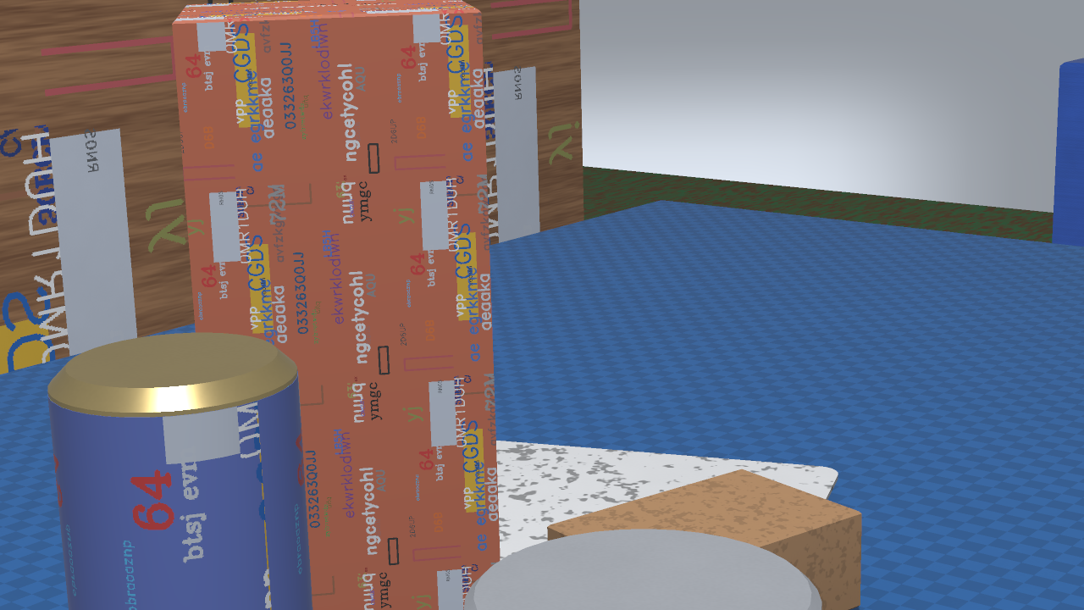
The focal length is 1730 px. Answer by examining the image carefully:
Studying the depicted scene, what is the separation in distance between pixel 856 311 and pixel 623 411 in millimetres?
223

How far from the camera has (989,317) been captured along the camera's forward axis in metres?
0.936

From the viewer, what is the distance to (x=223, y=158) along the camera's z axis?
17.69 inches

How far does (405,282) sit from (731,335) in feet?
1.545

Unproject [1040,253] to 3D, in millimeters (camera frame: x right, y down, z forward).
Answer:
(315, -32, 1090)

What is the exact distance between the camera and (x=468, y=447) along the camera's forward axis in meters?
0.478

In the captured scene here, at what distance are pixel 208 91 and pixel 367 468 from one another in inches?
4.37

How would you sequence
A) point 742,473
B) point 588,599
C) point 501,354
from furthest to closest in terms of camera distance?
point 501,354
point 742,473
point 588,599

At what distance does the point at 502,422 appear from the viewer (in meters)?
0.775

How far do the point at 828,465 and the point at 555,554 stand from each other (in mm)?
368

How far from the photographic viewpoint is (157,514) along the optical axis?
0.353m

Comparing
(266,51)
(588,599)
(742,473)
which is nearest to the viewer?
(588,599)

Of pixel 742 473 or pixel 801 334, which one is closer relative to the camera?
pixel 742 473

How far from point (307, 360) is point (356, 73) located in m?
0.078

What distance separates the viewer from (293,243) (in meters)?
0.457

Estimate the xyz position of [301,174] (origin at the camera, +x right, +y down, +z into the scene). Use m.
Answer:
(-0.063, -0.034, 0.453)

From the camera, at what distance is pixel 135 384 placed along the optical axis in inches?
13.93

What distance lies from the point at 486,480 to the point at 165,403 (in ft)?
0.484

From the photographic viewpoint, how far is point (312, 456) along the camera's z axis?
0.471m

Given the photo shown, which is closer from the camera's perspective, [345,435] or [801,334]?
[345,435]

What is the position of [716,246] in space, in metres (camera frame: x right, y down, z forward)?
(0.115, -0.038, 1.137)

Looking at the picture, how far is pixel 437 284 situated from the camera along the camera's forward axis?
1.528ft
